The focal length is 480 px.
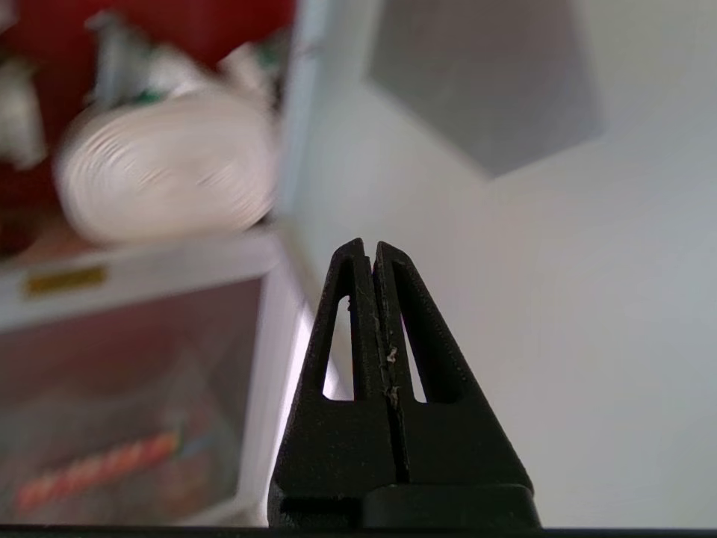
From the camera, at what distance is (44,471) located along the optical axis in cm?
73.9

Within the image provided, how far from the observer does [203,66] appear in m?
0.68

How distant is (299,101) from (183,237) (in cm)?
24.7

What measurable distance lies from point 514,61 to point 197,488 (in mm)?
1034

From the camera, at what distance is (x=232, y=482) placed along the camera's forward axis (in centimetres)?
108.3

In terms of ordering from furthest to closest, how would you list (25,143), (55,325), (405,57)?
1. (55,325)
2. (25,143)
3. (405,57)

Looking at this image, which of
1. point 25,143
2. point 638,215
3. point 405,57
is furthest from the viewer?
point 25,143

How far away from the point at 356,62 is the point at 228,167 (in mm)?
261

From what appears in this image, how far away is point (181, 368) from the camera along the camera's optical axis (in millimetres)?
783

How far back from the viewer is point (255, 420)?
3.213 ft

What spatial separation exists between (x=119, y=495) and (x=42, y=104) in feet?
2.30

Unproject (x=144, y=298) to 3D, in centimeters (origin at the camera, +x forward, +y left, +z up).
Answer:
(65.9, 29.8, -4.1)

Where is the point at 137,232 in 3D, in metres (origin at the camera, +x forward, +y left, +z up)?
(0.625, 0.293, 0.049)

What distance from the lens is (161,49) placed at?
1.887ft

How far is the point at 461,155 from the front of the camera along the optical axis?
1.158 ft

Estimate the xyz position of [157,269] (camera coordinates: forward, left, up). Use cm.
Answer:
(64.3, 27.3, 0.0)

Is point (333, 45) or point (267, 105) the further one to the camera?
point (267, 105)

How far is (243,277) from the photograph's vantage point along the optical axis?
0.74 metres

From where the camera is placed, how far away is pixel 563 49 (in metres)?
0.27

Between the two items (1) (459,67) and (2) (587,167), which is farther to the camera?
(1) (459,67)

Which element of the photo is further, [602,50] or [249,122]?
[249,122]

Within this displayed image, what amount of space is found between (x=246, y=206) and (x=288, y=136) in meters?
0.14

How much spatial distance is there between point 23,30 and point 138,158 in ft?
0.62
